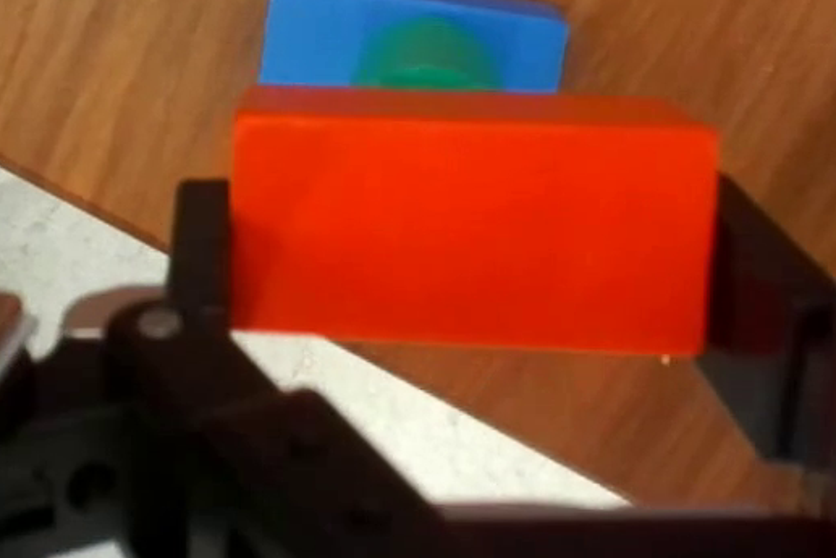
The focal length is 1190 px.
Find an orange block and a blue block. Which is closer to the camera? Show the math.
Orange block: pixel (482, 219), depth: about 14.6 cm
Blue block: pixel (332, 5), depth: about 23.2 cm
Depths: 14.6 < 23.2
Answer: orange block
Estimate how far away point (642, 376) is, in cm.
26.6
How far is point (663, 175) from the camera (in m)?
0.145
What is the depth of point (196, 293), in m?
0.127
